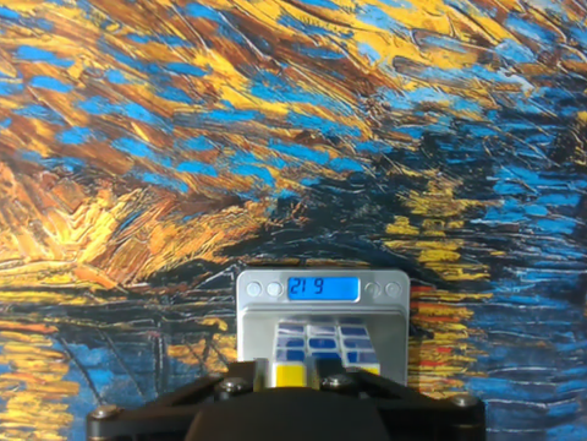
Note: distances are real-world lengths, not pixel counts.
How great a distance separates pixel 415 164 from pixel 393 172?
0.045 feet

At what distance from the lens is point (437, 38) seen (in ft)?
1.05

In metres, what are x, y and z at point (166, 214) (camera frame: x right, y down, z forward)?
(-0.077, -0.003, 0.337)

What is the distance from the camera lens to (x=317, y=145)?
330 millimetres

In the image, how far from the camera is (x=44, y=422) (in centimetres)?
36.1

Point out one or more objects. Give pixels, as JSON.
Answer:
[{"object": "cube", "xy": [321, 349]}]

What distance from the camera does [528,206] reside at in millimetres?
337

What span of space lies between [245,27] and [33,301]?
0.21m

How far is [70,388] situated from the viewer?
1.170 ft

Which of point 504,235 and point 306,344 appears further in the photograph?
point 504,235

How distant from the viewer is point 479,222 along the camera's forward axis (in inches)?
13.28

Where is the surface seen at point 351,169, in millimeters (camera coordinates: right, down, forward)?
(35, -31, 333)

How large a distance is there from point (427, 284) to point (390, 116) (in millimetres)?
106

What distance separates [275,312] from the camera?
0.34m

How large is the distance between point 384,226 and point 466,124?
0.254ft

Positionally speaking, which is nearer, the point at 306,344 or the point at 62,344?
the point at 306,344

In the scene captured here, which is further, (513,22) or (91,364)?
(91,364)

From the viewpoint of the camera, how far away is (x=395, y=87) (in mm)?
325
